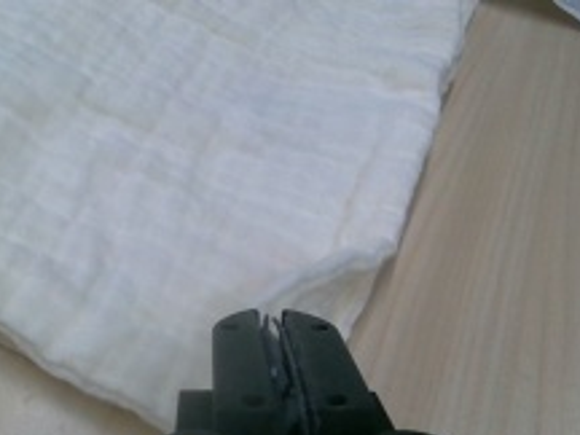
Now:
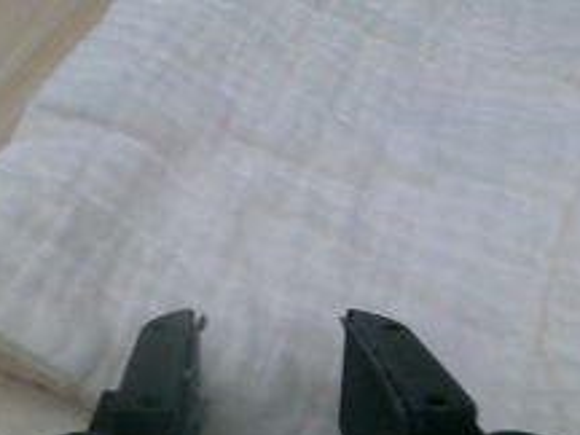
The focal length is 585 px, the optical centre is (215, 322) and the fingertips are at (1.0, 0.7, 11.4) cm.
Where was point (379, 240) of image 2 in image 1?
[211, 192]
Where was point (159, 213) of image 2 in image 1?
[19, 165]
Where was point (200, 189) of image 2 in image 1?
[56, 147]
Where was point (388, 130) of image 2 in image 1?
[224, 108]
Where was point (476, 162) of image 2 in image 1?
[295, 134]
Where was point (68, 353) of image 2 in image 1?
out of view
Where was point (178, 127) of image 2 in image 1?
[38, 96]
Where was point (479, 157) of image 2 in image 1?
[297, 130]
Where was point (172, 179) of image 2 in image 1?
[32, 138]
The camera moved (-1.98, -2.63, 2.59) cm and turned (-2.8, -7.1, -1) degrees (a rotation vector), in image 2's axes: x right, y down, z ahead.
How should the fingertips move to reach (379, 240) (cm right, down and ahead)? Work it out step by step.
In image 1: (211, 192)
Lens distortion: small
Corrected for the turn = (211, 192) rotated by (2.8, 7.1, 1) degrees = (287, 161)
Shift in x = 287 − 379 = -92 px
Pixels from centre = 287 − 215 = 72 px
Depth = (focal length × move right − pixels from centre × move ahead) / shift = (585 × (-1.98) − 72 × 2.59) / (-92) = (-1158.3 − 186.48) / (-92) = -1344.78 / (-92) = 14.6 cm
Right of the camera = (x − centre x) × depth / focal length = (379 − 215) × 14.6 / 585 = 4.1 cm
Down from the camera = (y − centre y) × depth / focal length = (240 − 322) × 14.6 / 585 = -2.0 cm
From the fingertips = (right, down, depth) − fingertips = (4.1, -2.0, 14.6) − (1.0, 0.7, 11.4) = (3.1, -2.7, 3.2) cm
Between the fingers? no
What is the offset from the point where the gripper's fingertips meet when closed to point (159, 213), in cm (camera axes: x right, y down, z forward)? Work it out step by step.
In image 1: (19, 165)
Lens distortion: small
Corrected for the turn = (19, 165) rotated by (2.8, 7.1, 1) degrees = (98, 137)
Shift in y = 137 − 213 = -76 px
Pixels from centre = 137 − 322 = -185 px
Depth = (focal length × move down − pixels from centre × move ahead) / shift = (585 × (-2.63) − (-185) × 2.59) / (-76) = (-1538.55 − (-479.15)) / (-76) = -1059.4 / (-76) = 13.9 cm
Right of the camera = (x − centre x) × depth / focal length = (159 − 215) × 13.9 / 585 = -1.3 cm
Down from the camera = (y − centre y) × depth / focal length = (213 − 322) × 13.9 / 585 = -2.6 cm
From the fingertips = (right, down, depth) − fingertips = (-1.3, -2.6, 13.9) − (1.0, 0.7, 11.4) = (-2.3, -3.3, 2.5) cm
Between the fingers? no
